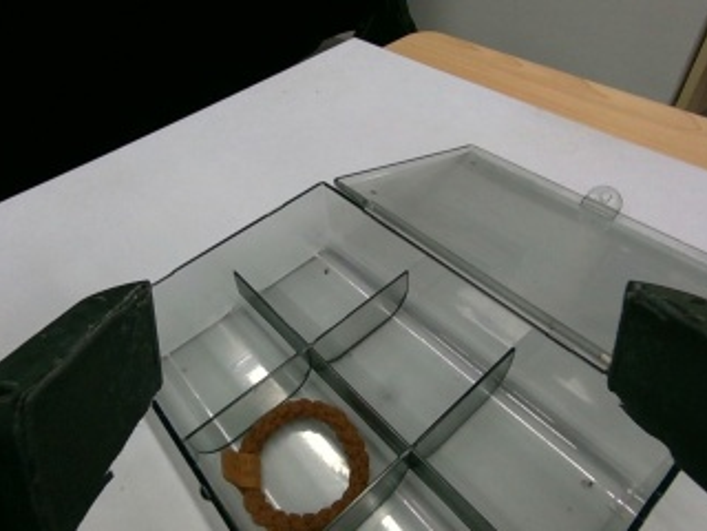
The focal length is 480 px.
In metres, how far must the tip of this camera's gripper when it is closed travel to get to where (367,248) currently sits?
0.130

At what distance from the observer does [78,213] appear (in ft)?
1.029

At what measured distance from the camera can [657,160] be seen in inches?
11.80

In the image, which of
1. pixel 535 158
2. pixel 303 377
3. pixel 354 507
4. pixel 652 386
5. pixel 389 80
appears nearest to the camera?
pixel 652 386

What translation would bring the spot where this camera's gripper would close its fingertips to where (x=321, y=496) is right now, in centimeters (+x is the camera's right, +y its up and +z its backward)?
(-1.8, -8.1, -6.8)

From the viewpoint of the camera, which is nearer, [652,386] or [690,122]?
[652,386]

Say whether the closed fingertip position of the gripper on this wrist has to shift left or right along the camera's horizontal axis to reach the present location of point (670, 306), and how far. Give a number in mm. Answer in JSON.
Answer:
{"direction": "right", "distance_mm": 46}

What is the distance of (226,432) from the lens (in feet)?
0.658

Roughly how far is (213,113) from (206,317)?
0.218m

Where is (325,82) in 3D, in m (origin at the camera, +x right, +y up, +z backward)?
(-0.024, 0.155, -0.406)

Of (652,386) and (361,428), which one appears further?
(361,428)

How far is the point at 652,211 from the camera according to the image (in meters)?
0.271

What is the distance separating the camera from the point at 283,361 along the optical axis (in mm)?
221

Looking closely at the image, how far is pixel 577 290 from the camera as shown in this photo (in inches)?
9.38

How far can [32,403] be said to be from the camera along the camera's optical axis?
2.19 inches

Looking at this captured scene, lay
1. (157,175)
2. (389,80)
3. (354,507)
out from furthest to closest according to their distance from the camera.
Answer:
(389,80) → (157,175) → (354,507)

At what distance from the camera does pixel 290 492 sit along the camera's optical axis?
18.3cm

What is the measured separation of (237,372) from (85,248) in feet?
0.473

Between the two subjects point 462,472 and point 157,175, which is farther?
point 157,175

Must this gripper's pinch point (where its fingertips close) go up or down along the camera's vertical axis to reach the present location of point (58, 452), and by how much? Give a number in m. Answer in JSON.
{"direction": "down", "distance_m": 0.018}

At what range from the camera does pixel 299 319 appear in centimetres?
23.7

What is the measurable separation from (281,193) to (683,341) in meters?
0.261

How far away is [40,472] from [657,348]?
0.304 feet

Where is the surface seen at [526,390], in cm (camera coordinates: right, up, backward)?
(7.1, -5.1, -19.9)

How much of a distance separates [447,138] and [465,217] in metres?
0.086

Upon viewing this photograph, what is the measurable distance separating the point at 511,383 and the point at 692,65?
4.282 feet

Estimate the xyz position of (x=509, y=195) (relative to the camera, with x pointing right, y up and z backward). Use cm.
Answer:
(9.2, 4.1, -28.8)
